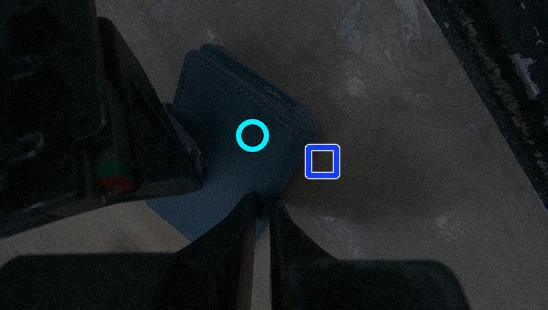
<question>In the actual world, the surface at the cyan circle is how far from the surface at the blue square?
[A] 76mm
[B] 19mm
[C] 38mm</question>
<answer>[C] 38mm</answer>
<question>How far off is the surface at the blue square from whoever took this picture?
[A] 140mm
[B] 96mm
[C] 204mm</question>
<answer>[A] 140mm</answer>
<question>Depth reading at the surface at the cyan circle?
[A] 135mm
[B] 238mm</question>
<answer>[A] 135mm</answer>
